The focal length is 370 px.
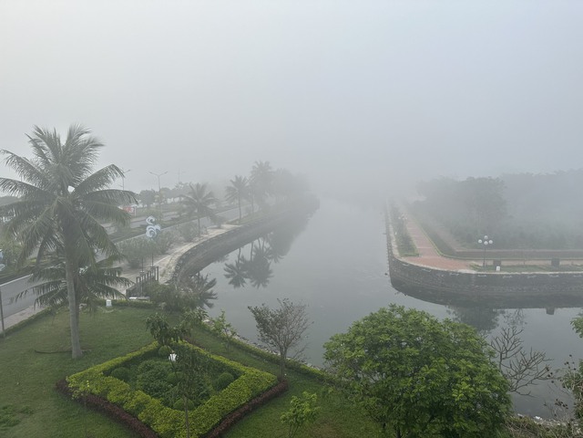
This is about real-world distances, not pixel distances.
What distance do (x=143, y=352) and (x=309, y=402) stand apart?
945cm

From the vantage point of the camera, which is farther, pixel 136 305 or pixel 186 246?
pixel 186 246

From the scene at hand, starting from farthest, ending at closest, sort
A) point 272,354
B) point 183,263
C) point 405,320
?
1. point 183,263
2. point 272,354
3. point 405,320

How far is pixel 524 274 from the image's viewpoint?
3212 centimetres

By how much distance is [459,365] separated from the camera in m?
8.91

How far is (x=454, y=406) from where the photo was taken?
8.22m

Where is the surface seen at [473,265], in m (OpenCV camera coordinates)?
(16.97, 4.38, 34.78)

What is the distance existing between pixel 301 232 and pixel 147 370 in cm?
5479

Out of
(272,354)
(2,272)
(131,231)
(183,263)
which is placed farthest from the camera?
(131,231)

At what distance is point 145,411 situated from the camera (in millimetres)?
12188

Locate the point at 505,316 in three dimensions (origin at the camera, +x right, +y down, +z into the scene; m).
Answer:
(16.18, 7.35, 28.22)

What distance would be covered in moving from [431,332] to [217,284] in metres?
28.8

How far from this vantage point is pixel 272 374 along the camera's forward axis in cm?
1477

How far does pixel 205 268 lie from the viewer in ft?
140

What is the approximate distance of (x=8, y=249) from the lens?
1158 inches

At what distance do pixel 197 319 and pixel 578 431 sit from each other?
35.7ft

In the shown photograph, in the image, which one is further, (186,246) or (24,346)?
(186,246)

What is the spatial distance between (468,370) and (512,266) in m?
30.1

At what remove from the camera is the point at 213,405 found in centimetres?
1254

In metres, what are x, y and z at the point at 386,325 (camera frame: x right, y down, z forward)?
(2.75, 3.07, 10.78)

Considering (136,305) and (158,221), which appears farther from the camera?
(158,221)

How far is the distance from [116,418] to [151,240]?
84.0 feet

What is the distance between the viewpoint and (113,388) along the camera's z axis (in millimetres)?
13328
